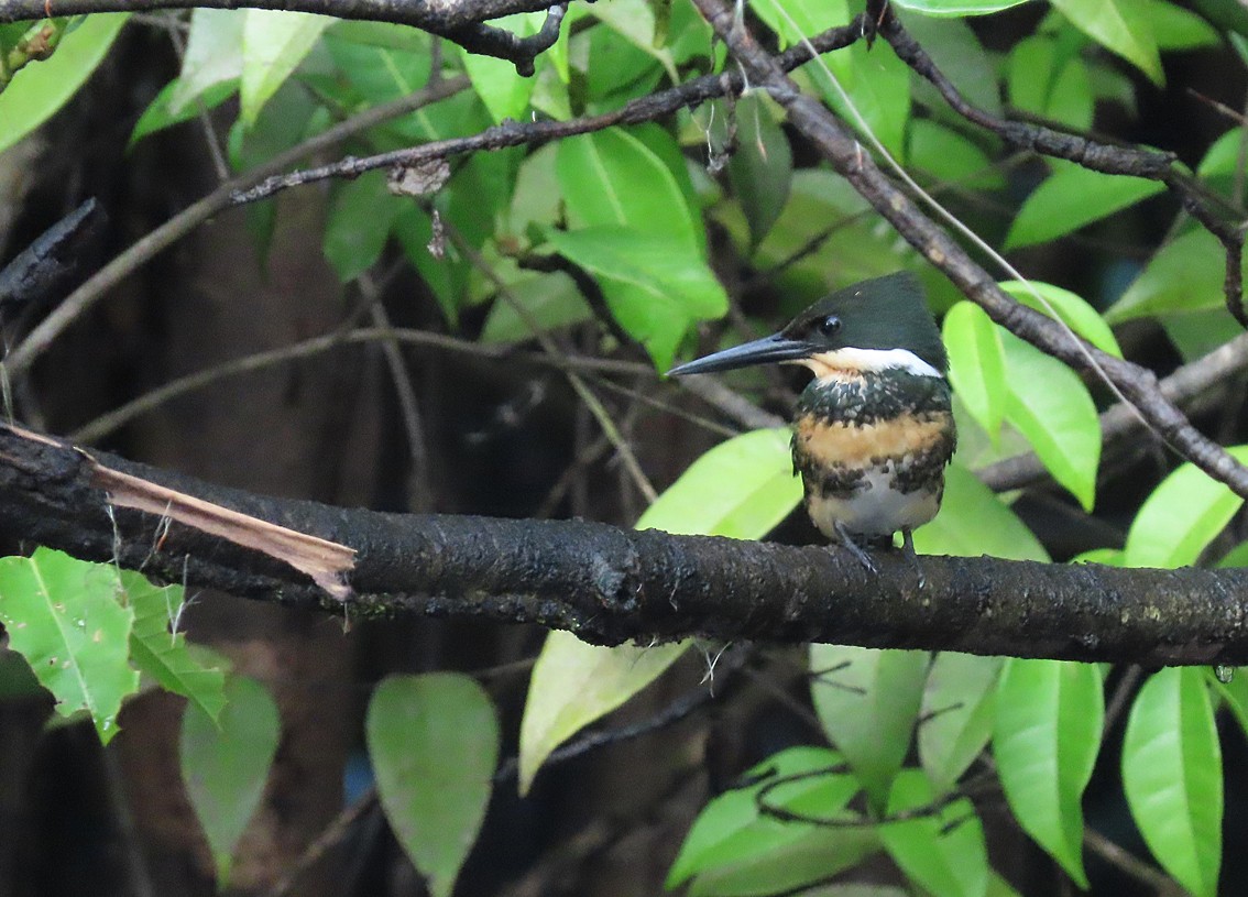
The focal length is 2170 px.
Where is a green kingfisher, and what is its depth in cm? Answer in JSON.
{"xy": [864, 409], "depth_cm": 69.2}
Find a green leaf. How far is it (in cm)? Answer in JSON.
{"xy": [1050, 750], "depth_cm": 64.2}
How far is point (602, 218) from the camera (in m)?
0.697
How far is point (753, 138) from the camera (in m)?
0.759
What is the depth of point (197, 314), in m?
0.910
